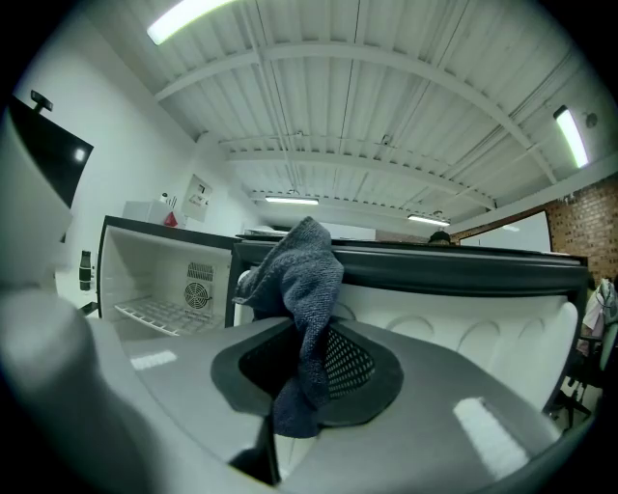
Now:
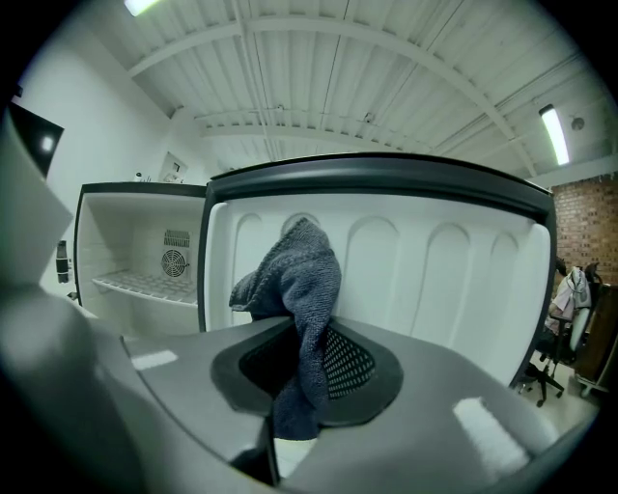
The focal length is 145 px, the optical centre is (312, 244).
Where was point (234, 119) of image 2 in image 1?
[256, 144]
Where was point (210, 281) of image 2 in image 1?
hidden
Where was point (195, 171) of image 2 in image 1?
[220, 193]
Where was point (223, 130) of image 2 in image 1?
[246, 155]
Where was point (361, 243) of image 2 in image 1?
hidden
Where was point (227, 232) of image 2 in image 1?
hidden
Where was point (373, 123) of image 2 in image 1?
[390, 144]
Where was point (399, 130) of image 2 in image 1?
[417, 150]
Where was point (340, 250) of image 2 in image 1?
hidden
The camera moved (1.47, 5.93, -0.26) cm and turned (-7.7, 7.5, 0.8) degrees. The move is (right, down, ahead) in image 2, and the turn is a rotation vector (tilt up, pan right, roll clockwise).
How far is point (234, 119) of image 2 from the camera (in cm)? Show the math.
Match in image 1: (256, 144)
Lens distortion: too large to triangulate
Estimated depth ≈ 169.1 cm
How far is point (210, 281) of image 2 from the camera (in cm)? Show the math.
Match in image 1: hidden, so can't triangulate
Estimated depth ≈ 14.1 cm
